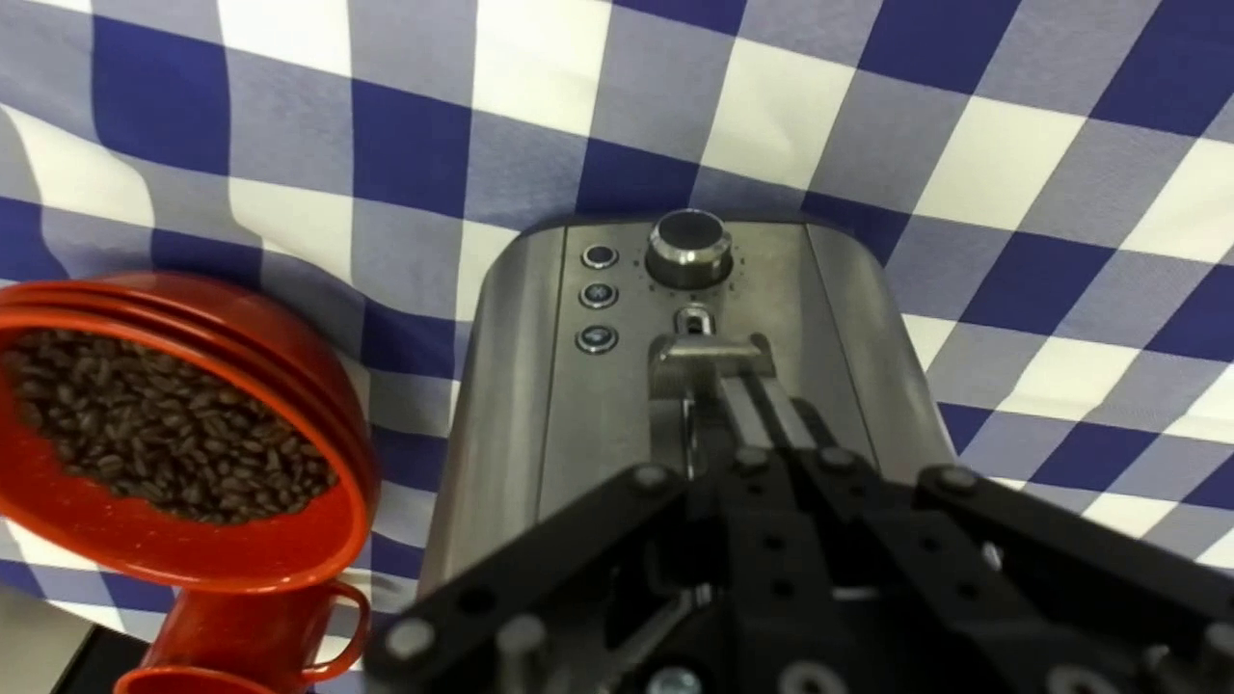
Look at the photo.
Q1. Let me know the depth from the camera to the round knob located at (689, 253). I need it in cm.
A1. 20 centimeters

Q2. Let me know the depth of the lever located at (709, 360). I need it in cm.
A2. 17 centimeters

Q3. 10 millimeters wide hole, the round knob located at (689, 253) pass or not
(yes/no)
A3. no

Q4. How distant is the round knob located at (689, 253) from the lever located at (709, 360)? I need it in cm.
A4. 4 centimeters

